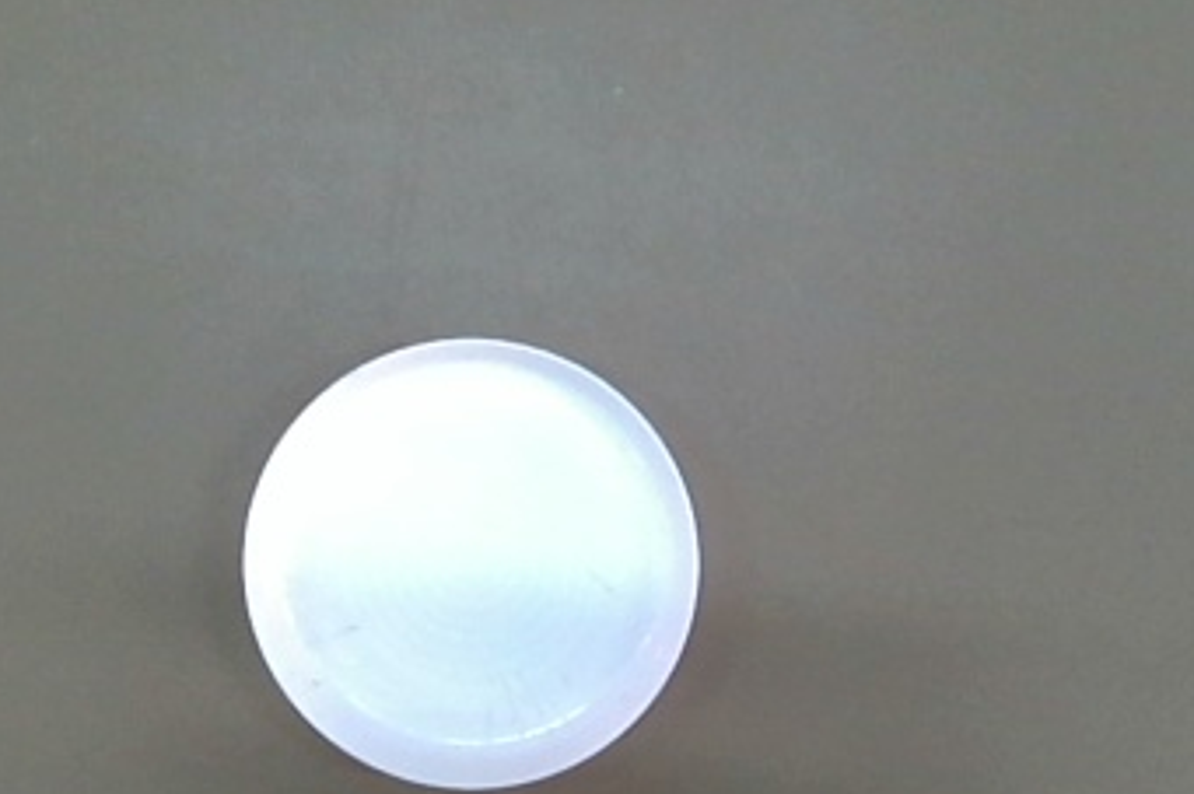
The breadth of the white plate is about 0.19 metres.
